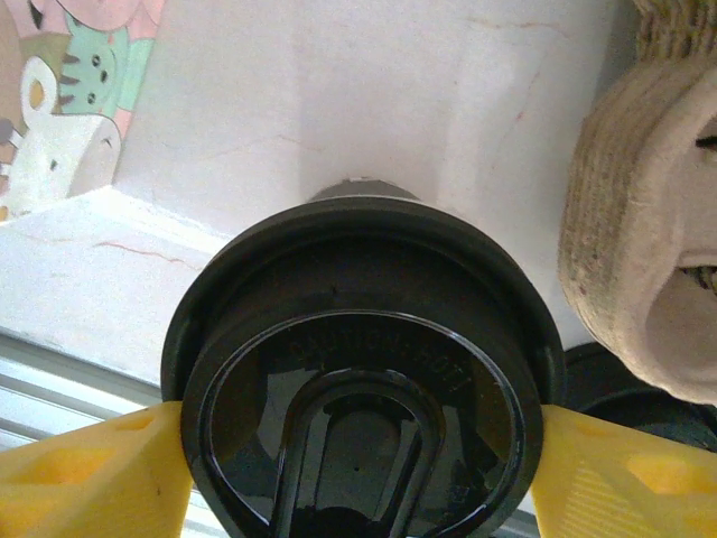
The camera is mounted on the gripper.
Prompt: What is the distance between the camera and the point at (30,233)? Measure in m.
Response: 0.205 meters

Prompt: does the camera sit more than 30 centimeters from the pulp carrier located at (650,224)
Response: no

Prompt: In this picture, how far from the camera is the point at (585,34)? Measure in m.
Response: 0.174 meters

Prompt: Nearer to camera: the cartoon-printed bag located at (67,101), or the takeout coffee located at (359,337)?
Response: the takeout coffee

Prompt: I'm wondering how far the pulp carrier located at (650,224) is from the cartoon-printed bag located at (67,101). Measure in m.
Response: 0.181 meters

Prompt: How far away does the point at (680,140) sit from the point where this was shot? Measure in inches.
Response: 4.3 inches

